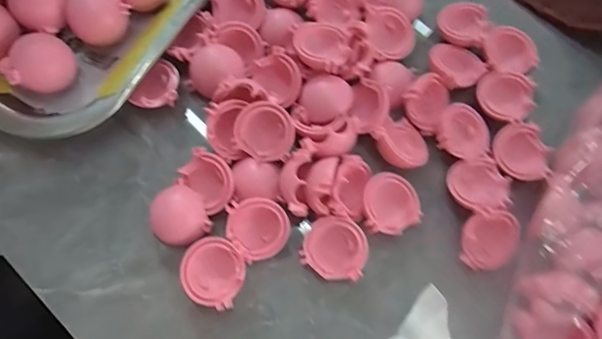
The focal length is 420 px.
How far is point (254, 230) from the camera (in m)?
0.195
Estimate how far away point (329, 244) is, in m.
0.198
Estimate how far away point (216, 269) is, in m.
0.193
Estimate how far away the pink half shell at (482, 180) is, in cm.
21.7
